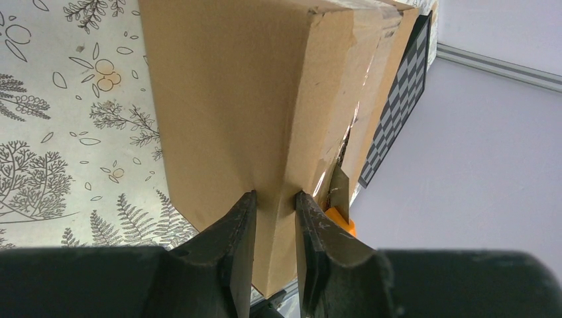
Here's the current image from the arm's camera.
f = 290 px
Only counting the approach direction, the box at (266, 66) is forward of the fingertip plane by 1.2 centimeters.
